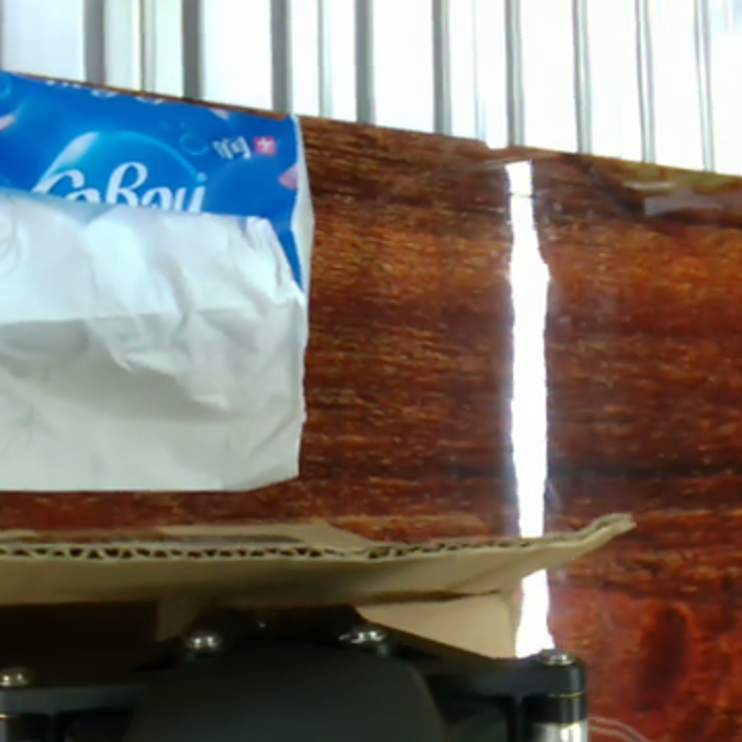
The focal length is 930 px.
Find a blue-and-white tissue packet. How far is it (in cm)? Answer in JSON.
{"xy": [106, 213], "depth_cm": 32.4}
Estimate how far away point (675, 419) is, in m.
0.48
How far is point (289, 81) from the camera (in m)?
0.41
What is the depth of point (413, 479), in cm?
41.9
